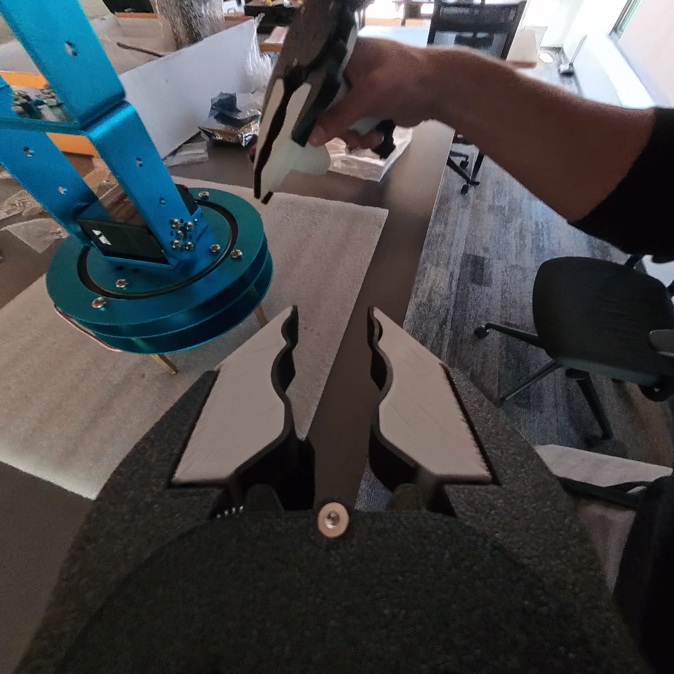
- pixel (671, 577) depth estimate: 204 millimetres.
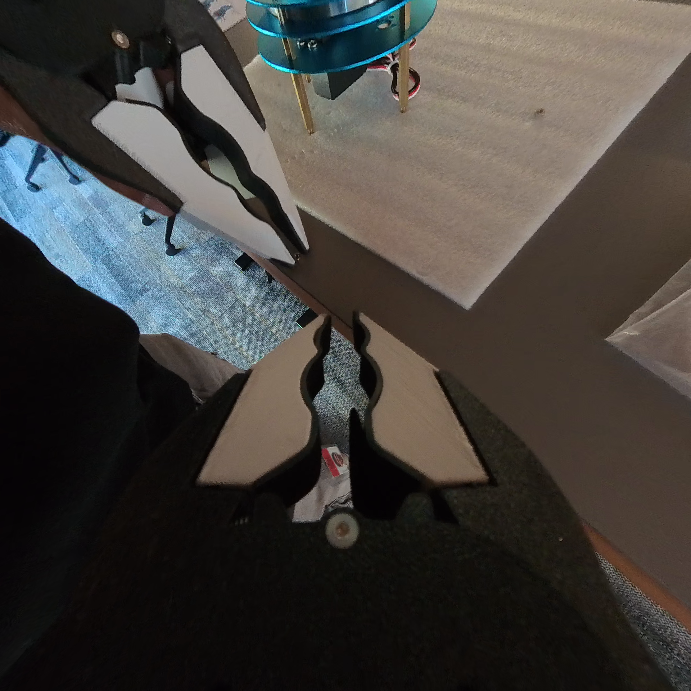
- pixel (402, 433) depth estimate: 74 millimetres.
